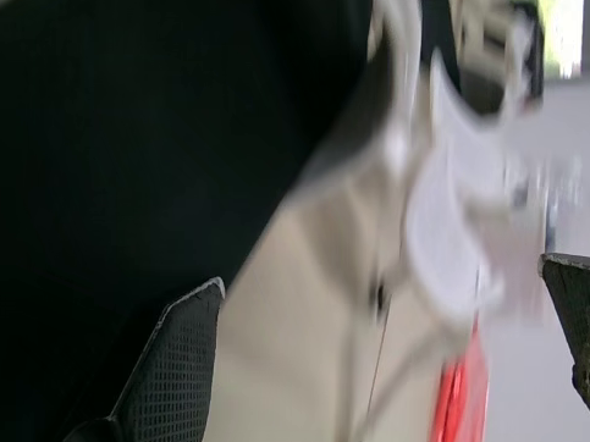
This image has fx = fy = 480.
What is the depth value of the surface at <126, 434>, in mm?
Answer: About 62 millimetres
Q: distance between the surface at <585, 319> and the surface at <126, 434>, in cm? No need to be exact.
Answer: About 8 centimetres
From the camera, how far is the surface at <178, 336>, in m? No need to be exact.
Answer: About 0.08 metres
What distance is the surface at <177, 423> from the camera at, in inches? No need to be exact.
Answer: About 3 inches
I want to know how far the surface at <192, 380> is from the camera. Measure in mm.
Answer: About 82 millimetres
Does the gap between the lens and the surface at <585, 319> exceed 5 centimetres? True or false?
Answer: True
